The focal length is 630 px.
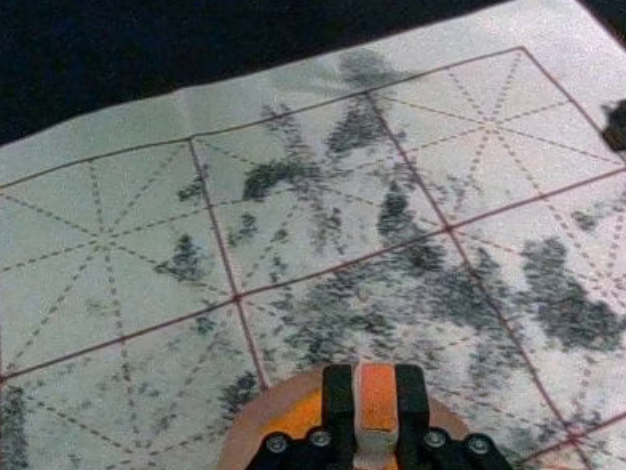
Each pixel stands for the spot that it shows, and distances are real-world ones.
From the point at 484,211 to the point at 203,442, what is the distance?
154mm

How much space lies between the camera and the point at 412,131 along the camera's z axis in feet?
1.046

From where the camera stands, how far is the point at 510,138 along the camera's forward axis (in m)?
0.311

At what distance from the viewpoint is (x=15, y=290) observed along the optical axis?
0.919 feet

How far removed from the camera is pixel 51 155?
32.4 cm

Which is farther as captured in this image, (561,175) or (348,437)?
(561,175)

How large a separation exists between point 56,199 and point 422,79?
199 mm

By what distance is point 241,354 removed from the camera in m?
0.256

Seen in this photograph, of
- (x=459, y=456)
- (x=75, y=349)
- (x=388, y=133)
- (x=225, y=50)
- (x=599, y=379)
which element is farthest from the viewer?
(x=225, y=50)

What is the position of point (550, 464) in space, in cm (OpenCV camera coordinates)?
(8.3, 8.0, 22.2)

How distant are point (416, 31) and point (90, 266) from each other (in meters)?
0.224

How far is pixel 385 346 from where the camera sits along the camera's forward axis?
0.254 meters

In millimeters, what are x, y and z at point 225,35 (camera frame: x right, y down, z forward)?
(-52, -120, 373)

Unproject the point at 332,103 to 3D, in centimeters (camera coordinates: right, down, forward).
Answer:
(1.1, -7.1, 33.4)

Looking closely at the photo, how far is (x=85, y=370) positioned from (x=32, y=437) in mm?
29

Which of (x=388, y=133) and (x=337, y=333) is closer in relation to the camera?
(x=337, y=333)

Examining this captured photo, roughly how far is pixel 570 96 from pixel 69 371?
0.275 m

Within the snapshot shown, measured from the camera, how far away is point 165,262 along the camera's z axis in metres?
0.283

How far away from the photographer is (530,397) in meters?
0.236

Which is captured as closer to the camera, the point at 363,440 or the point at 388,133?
the point at 363,440

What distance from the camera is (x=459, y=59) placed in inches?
13.71

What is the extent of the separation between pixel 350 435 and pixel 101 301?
164 mm

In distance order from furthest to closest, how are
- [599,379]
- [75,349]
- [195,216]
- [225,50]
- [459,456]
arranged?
[225,50]
[195,216]
[75,349]
[599,379]
[459,456]
